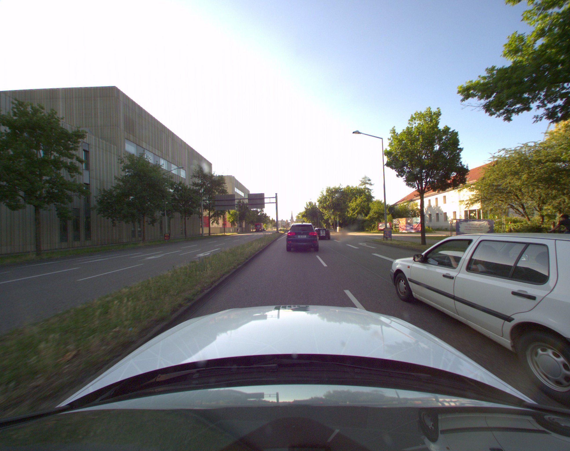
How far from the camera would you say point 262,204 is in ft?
137

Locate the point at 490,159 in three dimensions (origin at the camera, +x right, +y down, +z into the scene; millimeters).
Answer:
(15592, -4913, 16468)

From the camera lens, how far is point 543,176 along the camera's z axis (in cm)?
1309

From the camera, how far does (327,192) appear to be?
4362 cm

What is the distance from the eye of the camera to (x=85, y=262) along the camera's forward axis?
11.8 meters

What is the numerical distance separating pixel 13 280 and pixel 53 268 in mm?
2426

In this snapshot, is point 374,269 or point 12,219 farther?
point 12,219

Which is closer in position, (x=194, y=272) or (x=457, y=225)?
(x=194, y=272)

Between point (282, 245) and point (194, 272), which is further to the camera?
point (282, 245)

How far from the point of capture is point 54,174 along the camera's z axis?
546 inches

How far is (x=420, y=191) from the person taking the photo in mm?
14137

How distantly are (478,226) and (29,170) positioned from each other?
33905mm

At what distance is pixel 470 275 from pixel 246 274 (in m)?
5.60

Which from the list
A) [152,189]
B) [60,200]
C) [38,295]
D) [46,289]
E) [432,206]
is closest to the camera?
[38,295]

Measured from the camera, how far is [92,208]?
2206 centimetres

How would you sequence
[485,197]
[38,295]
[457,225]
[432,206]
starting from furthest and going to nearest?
[432,206], [457,225], [485,197], [38,295]

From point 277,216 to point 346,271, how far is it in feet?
113

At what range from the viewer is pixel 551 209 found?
1413 cm

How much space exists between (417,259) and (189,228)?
173ft

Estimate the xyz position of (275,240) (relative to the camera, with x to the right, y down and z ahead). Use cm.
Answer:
(-145, 171, 2292)

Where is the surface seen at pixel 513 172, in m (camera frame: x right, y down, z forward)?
(16.23, -3.68, 15.44)

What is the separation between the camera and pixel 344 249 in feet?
46.0

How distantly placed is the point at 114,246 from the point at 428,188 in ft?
100
